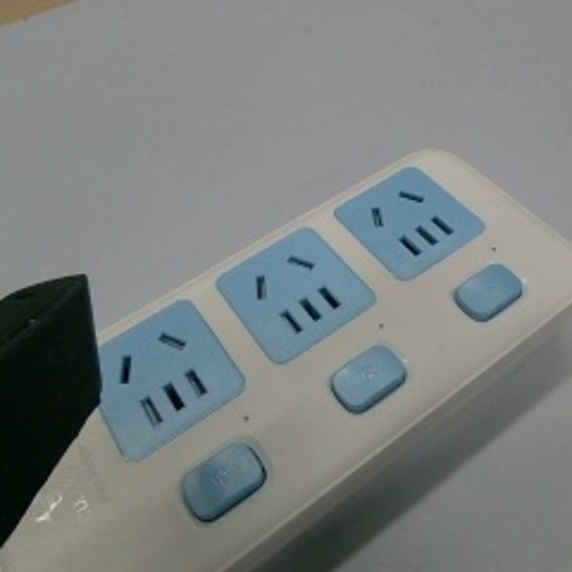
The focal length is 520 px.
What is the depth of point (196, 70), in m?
0.25
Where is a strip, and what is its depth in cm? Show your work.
Location: (330, 346)
Opposite edges: (189, 282), (347, 488)
Size in the image = √((347 - 189)² + (488 - 282)²) = 260 px
True size ≈ 7.0 cm
Depth = focal length · true size / size in the image = 520 · 7.0 / 260 = 14.0 cm
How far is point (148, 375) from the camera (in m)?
0.13
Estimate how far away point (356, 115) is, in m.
0.23
